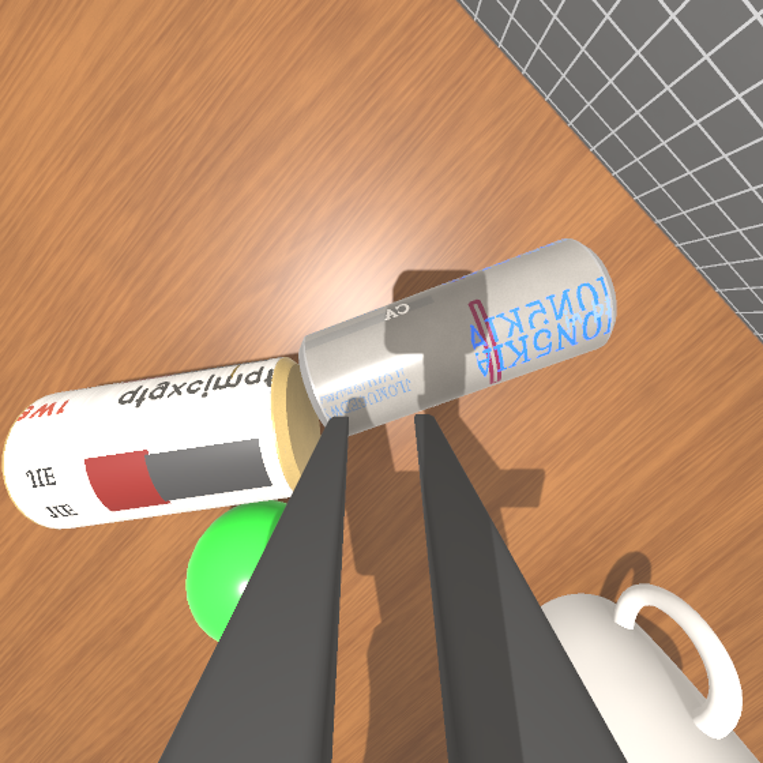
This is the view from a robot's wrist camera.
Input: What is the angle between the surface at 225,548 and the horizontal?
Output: 51°
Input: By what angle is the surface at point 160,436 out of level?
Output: 20°
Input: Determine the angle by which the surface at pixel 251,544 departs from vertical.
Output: 36°
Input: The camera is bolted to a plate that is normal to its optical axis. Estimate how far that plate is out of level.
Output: 10°
